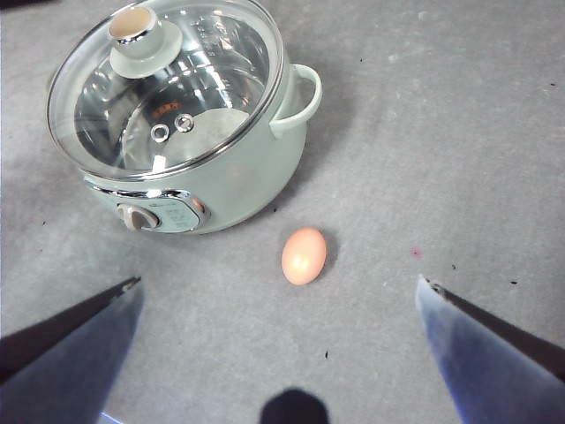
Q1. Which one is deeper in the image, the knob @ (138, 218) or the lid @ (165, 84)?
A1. The lid.

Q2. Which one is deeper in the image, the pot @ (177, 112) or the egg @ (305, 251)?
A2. The pot.

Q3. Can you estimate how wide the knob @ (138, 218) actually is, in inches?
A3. 1.3 inches.

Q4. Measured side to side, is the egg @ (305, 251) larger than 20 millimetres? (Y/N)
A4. Y.

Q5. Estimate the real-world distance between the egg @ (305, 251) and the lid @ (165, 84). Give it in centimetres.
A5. 25.4 centimetres.

